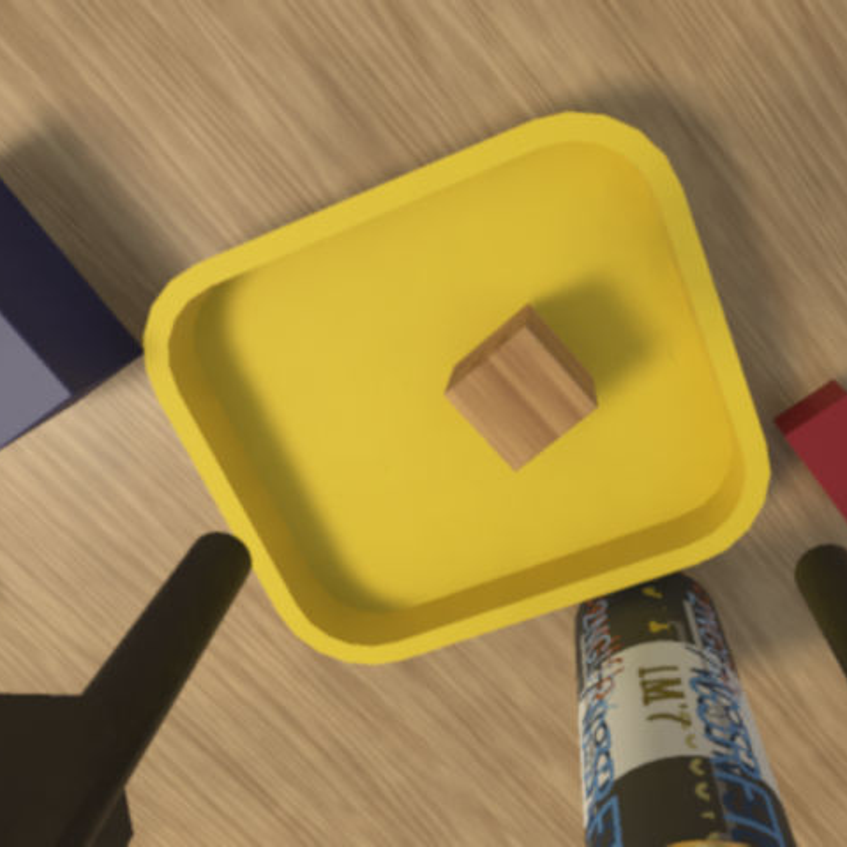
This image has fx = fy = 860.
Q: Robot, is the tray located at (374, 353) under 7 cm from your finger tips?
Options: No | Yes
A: No
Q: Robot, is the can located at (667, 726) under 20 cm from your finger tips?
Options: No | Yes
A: Yes
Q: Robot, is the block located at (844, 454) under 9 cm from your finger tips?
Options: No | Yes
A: No
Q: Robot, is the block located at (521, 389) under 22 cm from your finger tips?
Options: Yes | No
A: Yes
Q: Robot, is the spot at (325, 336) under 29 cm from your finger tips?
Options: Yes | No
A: Yes
